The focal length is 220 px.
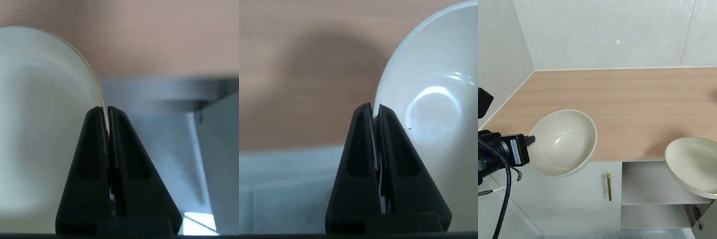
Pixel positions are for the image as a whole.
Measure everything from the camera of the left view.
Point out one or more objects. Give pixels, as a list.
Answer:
- plate (4, 132)

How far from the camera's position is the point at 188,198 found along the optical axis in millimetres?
845

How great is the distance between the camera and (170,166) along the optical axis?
0.85 m

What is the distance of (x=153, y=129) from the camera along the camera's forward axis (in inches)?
34.12

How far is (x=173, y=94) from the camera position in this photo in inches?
18.87

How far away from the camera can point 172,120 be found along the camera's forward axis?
2.810 ft

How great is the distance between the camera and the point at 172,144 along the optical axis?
85.5 cm

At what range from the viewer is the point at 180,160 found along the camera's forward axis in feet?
2.79

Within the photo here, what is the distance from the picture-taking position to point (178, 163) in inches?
33.47
